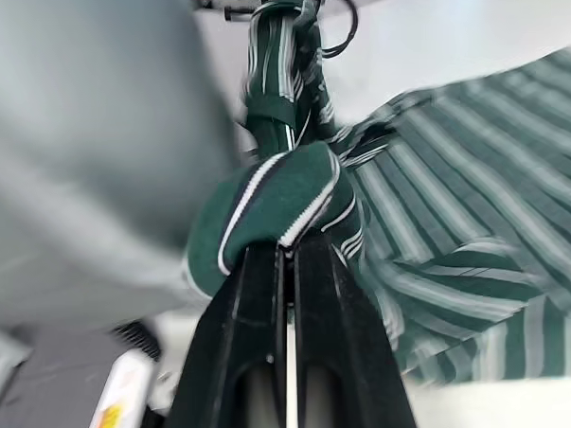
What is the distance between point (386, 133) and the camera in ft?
1.142

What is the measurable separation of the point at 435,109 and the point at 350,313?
362 millimetres

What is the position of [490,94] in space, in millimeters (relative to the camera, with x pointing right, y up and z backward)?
(235, 137, -339)

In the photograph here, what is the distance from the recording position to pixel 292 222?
8.3cm

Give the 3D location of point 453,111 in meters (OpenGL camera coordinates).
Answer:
(0.192, 0.117, -0.339)

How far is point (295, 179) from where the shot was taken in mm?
92

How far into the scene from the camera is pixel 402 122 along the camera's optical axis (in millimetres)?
351

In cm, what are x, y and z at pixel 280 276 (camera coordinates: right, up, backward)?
(-0.1, -1.5, -6.9)

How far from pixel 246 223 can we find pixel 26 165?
11.4 centimetres

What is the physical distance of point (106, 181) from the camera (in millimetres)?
162

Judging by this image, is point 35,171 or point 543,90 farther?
point 543,90

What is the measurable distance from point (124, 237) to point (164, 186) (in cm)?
4.2

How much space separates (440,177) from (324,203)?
0.782ft

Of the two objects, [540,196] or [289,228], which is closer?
[289,228]

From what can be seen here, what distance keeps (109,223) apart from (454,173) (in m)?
0.289

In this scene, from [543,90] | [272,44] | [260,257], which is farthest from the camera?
[543,90]

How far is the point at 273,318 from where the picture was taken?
0.197 feet

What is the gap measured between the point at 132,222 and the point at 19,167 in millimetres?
56

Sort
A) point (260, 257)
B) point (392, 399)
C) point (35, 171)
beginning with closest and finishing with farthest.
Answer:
point (392, 399) < point (260, 257) < point (35, 171)

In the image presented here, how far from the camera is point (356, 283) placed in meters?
0.067

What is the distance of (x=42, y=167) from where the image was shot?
0.421ft

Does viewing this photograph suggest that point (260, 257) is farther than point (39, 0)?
No

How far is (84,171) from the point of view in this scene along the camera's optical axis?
148 mm
